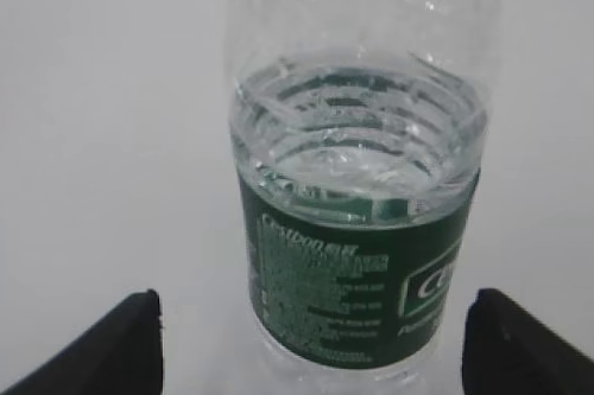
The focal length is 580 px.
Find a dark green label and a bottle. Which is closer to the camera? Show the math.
Dark green label: at (352, 298), depth: about 13.9 cm
Bottle: at (362, 29), depth: about 35.4 cm
Comparison: 13.9 < 35.4
Answer: dark green label
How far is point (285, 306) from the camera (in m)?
0.15
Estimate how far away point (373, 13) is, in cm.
36.9
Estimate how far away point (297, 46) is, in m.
0.34
